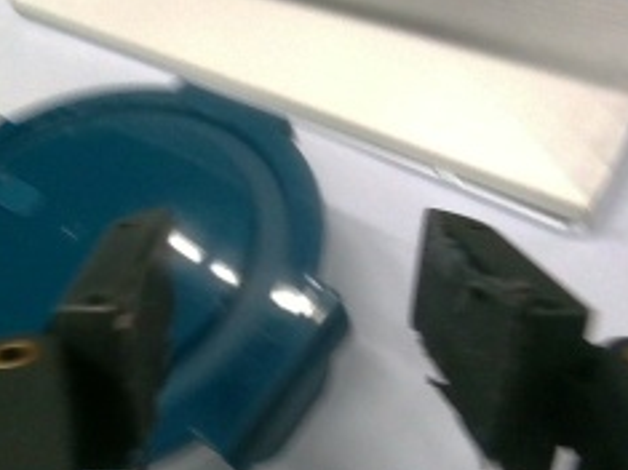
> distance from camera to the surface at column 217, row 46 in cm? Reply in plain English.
Depth: 32 cm.
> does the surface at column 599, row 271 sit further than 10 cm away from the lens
Yes
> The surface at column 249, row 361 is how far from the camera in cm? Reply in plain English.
Roughly 14 cm.
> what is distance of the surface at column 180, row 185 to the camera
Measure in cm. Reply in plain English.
Approximately 18 cm.
